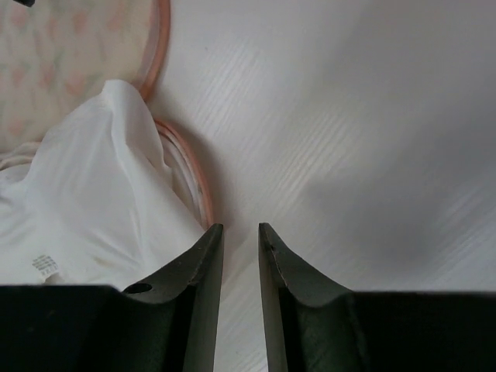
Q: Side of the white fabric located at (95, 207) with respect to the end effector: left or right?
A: Left.
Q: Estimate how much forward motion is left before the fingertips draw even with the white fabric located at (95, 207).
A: 6.9 centimetres.
